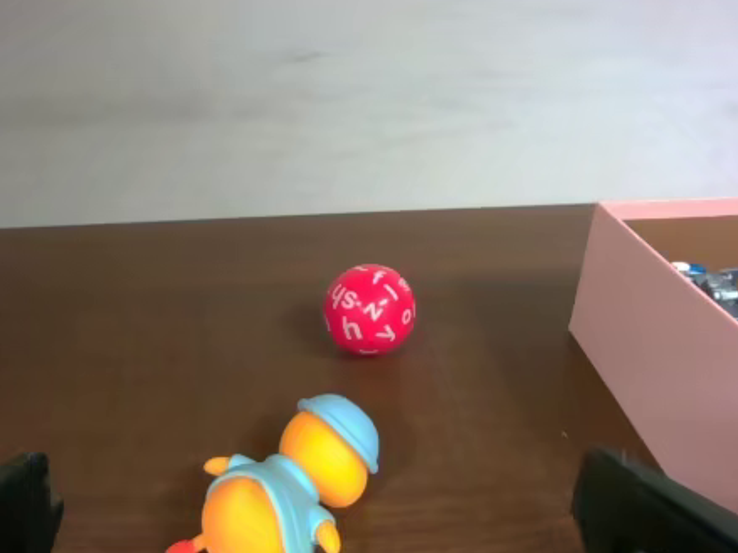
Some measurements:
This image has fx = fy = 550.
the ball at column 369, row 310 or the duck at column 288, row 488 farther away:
the ball
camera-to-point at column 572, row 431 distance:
339 millimeters
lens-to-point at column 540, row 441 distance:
332 millimeters
